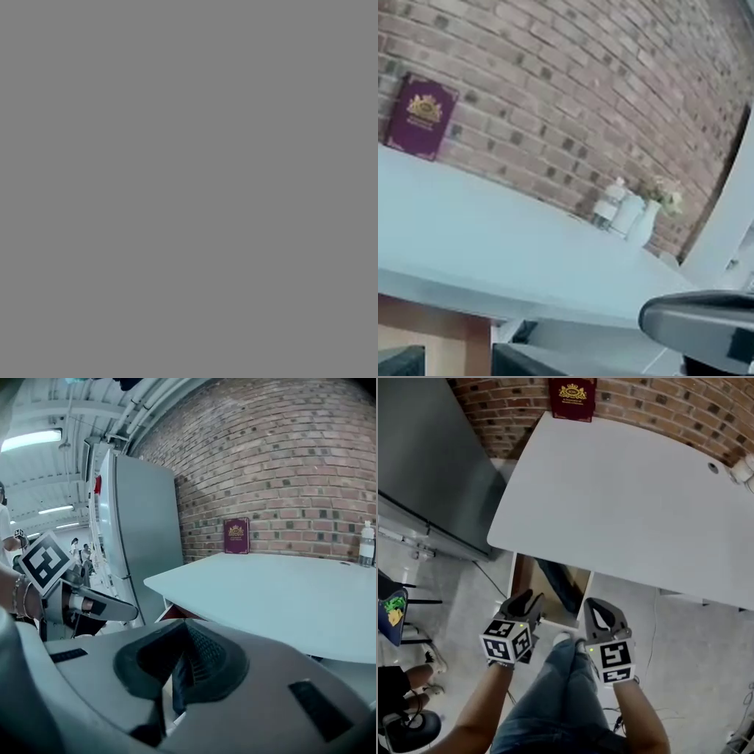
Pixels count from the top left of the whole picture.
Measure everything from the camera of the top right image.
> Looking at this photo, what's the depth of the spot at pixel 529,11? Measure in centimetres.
70.7 centimetres.
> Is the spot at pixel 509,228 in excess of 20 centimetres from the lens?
Yes.
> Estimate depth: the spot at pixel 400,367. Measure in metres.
0.063 metres.
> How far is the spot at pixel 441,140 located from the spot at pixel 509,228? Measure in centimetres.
40.3 centimetres.
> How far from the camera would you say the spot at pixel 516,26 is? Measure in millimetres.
697 millimetres.
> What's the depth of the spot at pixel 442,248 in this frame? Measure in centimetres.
19.8 centimetres.
